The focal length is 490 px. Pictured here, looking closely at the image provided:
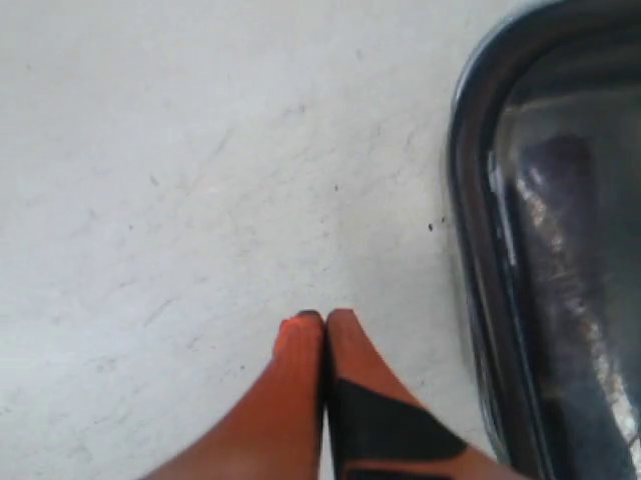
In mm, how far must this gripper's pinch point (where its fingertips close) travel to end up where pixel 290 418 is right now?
47

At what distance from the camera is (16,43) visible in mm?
204

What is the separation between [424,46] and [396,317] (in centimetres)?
11.3

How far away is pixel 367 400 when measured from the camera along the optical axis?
0.255ft

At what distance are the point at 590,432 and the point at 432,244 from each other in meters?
0.095

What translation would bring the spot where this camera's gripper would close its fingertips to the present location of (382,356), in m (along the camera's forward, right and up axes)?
(0.083, 0.024, -0.025)

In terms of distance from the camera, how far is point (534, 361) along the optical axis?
0.194 meters

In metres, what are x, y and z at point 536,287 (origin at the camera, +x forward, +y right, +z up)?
(0.196, 0.086, -0.028)

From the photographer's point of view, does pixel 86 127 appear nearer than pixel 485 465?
No

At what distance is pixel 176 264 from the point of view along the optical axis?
0.666 feet

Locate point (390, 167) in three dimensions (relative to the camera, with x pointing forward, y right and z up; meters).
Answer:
(0.205, 0.030, 0.021)

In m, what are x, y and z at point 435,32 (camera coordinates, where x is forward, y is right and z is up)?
(0.206, 0.048, 0.077)

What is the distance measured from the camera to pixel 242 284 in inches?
7.99

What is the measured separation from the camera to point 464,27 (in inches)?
8.14

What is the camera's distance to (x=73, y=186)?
0.203 meters

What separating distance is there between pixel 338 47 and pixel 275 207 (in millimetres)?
71

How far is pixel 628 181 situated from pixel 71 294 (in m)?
0.230

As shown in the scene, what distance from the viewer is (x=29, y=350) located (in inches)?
7.92

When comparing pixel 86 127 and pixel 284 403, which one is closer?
pixel 284 403

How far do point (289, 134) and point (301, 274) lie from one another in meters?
0.058

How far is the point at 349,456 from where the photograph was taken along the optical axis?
6.3 cm

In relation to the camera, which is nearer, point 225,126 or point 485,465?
point 485,465

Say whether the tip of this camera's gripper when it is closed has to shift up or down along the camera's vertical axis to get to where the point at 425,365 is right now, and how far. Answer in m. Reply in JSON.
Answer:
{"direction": "down", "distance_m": 0.029}

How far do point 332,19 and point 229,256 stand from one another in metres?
0.107

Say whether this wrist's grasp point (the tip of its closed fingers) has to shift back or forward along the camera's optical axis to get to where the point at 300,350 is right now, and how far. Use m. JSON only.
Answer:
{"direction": "back", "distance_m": 0.025}
